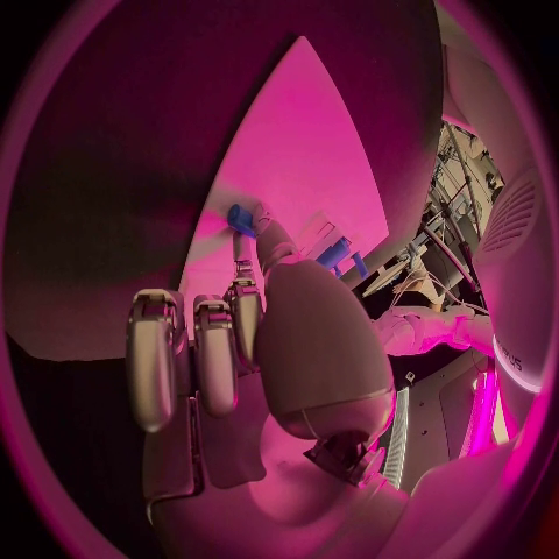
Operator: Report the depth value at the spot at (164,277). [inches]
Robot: About 5.3 in
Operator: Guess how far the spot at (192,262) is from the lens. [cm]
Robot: About 13.4 cm
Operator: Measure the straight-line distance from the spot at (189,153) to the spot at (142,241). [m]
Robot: About 0.068 m
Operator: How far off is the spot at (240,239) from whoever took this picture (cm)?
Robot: About 12.4 cm
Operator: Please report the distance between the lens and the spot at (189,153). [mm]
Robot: About 71 mm
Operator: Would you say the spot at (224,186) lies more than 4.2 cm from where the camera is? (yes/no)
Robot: Yes
